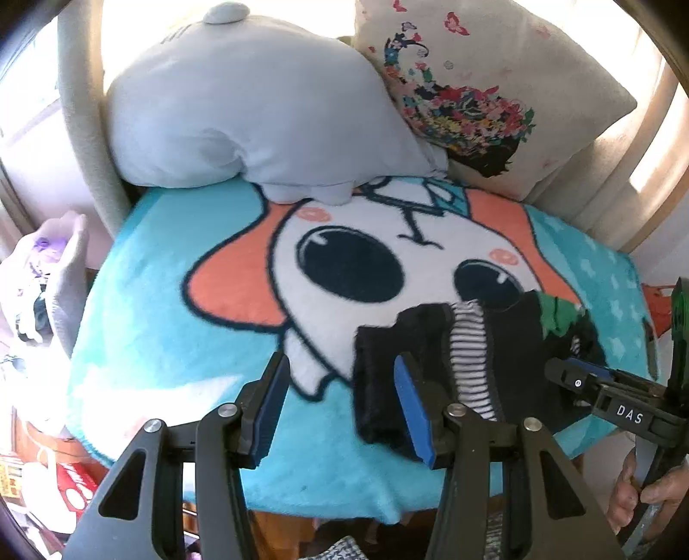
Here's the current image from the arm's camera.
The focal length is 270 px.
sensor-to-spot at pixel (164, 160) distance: 218mm
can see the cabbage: False
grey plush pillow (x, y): (258, 107)
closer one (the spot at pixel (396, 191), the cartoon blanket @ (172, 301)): The cartoon blanket @ (172, 301)
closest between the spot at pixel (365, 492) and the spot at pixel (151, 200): The spot at pixel (365, 492)
